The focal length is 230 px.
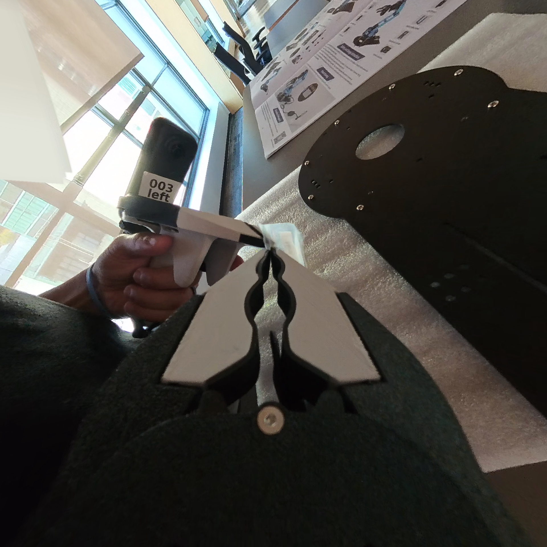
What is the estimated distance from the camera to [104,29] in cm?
230.7

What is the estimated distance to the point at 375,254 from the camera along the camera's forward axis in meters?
0.164

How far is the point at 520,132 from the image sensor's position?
0.137m

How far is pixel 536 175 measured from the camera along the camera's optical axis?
0.122 m

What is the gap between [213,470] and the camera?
0.145 feet

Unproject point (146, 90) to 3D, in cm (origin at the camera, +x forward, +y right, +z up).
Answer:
(288.1, -159.0, 230.1)

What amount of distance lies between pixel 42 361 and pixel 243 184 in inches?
11.71

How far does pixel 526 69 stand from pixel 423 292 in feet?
0.602

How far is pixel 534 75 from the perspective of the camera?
0.157 metres

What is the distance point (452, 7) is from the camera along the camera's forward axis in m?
0.249

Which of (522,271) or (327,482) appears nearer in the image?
(327,482)

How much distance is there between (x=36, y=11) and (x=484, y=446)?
3.245 meters

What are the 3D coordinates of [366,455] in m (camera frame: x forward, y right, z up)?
(0.046, 0.019, -0.037)

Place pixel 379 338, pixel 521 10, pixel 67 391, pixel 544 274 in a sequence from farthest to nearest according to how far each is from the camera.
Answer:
pixel 521 10
pixel 67 391
pixel 544 274
pixel 379 338

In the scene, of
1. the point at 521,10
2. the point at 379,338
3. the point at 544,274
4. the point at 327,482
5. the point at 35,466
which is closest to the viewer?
the point at 327,482

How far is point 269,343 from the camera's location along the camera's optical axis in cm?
18.4

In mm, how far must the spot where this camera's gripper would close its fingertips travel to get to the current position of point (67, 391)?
185

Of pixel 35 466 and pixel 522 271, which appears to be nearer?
pixel 522 271

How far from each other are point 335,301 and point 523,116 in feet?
0.566

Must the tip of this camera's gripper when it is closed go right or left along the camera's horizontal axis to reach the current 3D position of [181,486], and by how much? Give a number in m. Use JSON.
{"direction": "left", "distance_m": 0.016}

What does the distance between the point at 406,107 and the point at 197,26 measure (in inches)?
217.11

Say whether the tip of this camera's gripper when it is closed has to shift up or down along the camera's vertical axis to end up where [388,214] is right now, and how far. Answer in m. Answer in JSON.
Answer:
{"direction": "up", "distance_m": 0.027}

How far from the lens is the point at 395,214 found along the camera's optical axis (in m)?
0.161

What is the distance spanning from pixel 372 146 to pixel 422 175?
74 mm

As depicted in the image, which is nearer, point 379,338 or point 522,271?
point 379,338

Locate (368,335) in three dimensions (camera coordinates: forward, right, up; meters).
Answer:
(0.077, 0.032, -0.021)

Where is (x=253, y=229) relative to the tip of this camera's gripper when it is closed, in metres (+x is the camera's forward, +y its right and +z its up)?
(0.006, -0.013, 0.015)
